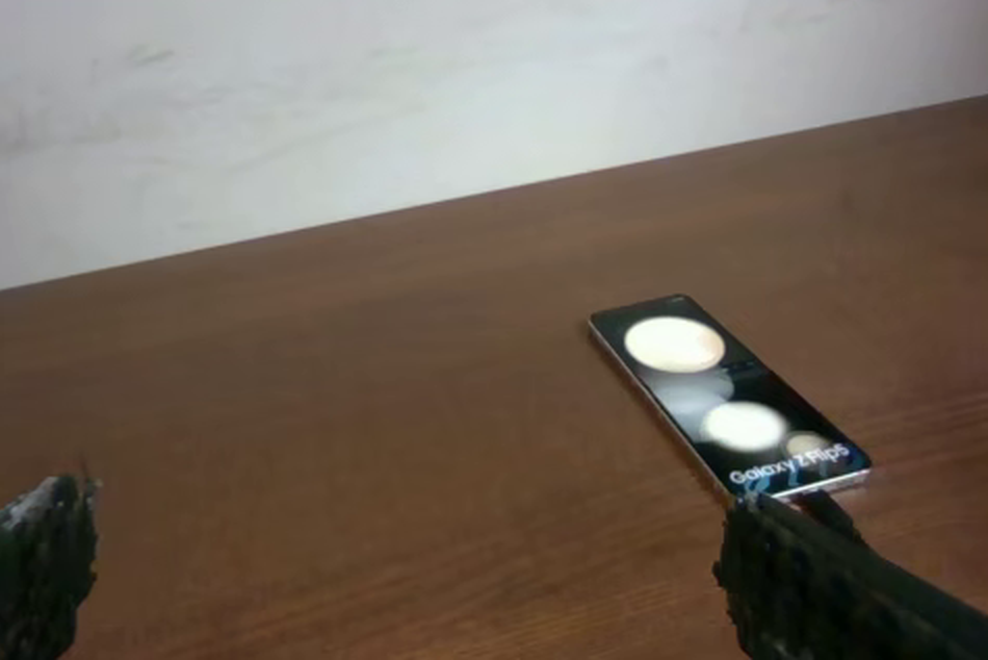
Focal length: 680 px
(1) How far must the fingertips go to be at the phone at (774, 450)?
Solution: 28.7 cm
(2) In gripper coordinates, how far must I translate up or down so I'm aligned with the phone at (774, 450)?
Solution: down by 14.0 cm
